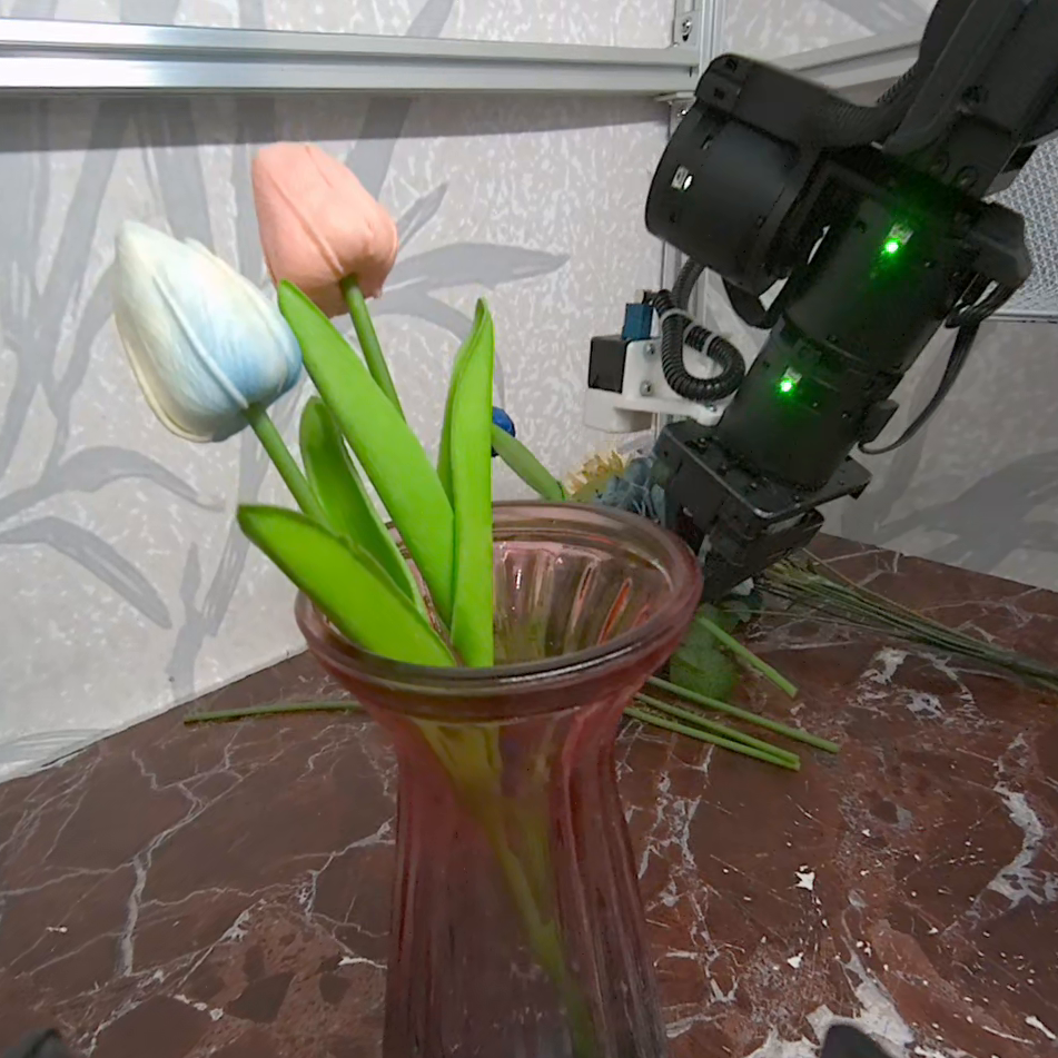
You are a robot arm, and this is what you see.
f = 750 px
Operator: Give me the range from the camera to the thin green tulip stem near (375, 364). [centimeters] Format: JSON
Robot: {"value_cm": 20.0}
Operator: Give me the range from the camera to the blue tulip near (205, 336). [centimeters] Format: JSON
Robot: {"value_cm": 15.7}
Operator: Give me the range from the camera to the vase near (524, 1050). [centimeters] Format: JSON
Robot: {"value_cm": 21.6}
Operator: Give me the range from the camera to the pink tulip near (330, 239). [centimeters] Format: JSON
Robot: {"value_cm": 18.4}
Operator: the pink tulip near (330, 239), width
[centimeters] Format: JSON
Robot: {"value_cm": 3.1}
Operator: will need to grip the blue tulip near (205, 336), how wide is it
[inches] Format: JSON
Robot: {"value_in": 1.2}
